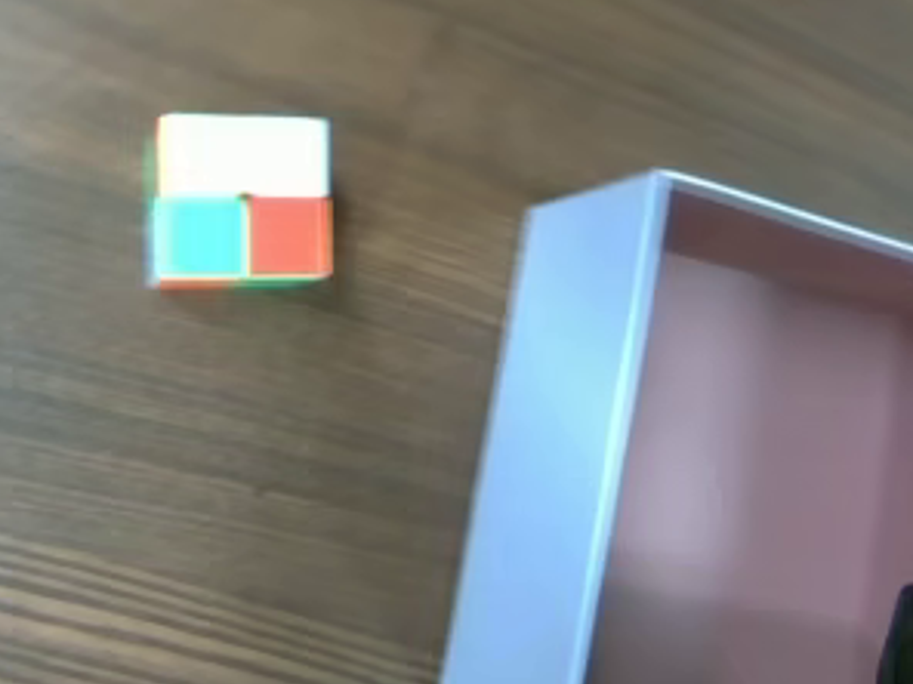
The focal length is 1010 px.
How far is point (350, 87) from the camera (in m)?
0.36
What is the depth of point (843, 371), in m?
0.43
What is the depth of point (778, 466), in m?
0.41
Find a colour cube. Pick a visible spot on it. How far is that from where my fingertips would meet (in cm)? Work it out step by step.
Where the fingertips would meet: at (400, 633), depth ≈ 9.5 cm
Colour cube: at (239, 204), depth ≈ 30.0 cm
Ahead = object depth - fingertip depth = 30.0 - 9.5 = 20.5 cm
Right of the fingertips ≈ -5.0 cm
Down from the fingertips ≈ -5.6 cm
Total distance = √(ahead² + right² + down²) = √(20.5² + (-5.0)² + (-5.6)²) = 21.8 cm
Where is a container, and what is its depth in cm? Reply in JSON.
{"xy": [794, 414], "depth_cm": 41.7}
